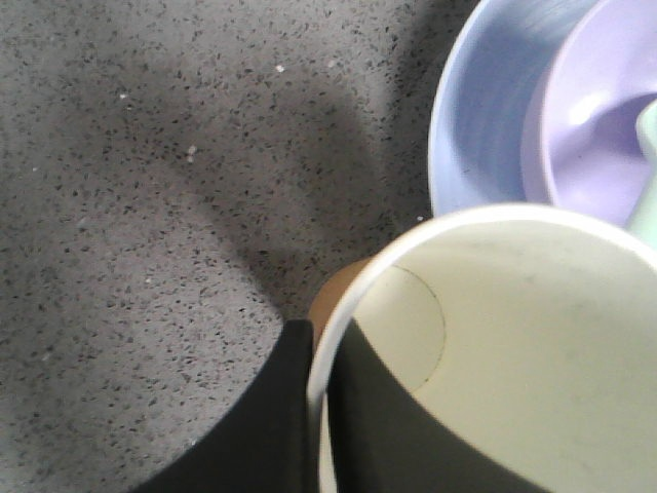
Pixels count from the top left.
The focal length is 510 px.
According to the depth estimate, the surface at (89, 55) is 8.7 inches from the camera.
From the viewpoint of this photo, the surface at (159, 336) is 8.4 inches away.
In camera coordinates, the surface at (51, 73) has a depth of 8.6 inches.
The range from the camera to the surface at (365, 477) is 2.5 inches.
